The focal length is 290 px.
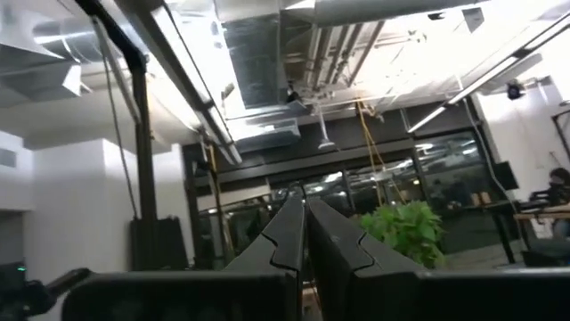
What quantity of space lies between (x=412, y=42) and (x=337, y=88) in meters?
1.067

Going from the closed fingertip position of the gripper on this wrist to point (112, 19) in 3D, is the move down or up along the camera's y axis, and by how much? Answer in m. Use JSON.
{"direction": "up", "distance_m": 0.387}

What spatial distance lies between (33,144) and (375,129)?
18.479ft

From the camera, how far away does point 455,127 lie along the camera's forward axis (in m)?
5.196

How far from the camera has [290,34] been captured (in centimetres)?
227.6

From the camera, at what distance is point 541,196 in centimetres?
338.1

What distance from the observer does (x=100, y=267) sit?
383.9 centimetres

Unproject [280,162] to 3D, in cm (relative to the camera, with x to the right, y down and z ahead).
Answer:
(-5.8, 8.2, 549.7)

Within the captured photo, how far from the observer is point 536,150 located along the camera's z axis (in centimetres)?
470.3

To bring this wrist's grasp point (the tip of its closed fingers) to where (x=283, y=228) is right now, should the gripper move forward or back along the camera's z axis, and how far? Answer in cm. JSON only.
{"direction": "back", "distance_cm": 3.2}

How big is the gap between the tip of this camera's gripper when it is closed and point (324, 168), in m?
5.322

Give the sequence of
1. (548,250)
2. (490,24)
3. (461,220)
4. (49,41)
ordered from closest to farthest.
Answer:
1. (49,41)
2. (490,24)
3. (548,250)
4. (461,220)

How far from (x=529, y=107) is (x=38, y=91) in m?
6.670

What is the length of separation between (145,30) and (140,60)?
73.9 cm

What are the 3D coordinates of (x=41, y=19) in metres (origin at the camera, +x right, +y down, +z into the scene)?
(-1.698, -0.976, 2.016)

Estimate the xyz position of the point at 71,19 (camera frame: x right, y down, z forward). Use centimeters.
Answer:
(-143.2, -94.1, 194.0)

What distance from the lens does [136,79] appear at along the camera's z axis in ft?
2.986

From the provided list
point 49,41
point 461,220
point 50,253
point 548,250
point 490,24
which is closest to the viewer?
point 49,41

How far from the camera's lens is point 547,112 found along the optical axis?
4788 millimetres

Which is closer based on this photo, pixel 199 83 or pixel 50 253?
pixel 199 83

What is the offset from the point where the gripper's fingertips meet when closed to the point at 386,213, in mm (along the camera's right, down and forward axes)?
(227, 107, 551)

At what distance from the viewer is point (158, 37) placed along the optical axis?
1.573 metres

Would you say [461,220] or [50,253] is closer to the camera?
[50,253]

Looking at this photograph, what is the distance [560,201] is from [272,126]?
147.22 inches

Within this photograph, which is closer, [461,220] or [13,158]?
[13,158]

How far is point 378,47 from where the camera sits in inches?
135.46

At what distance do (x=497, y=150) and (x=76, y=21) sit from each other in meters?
5.822
